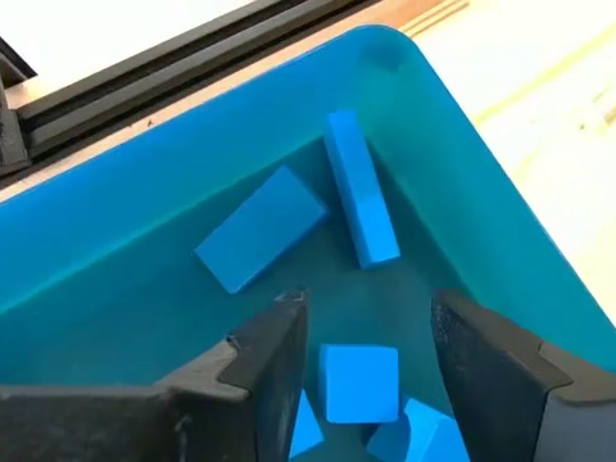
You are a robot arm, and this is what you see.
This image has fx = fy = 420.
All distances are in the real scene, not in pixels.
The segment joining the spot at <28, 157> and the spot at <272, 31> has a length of 13.3 cm.
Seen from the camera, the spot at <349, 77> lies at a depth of 19.0 cm.
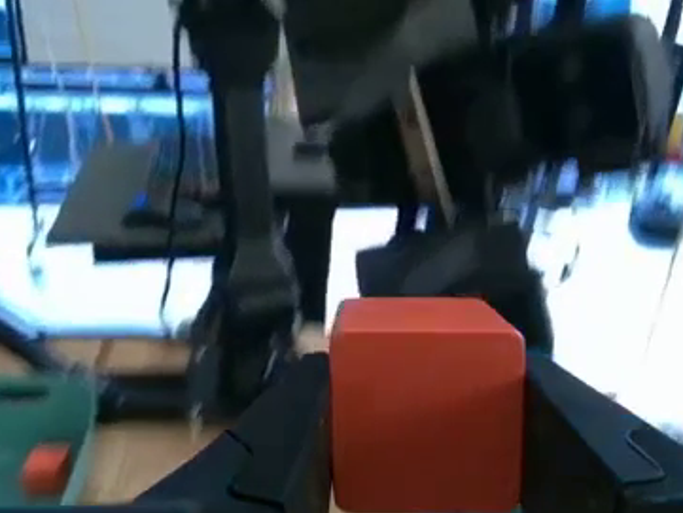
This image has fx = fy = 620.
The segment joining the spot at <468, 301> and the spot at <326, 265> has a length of 91.2 cm.
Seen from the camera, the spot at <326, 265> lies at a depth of 102.7 cm.
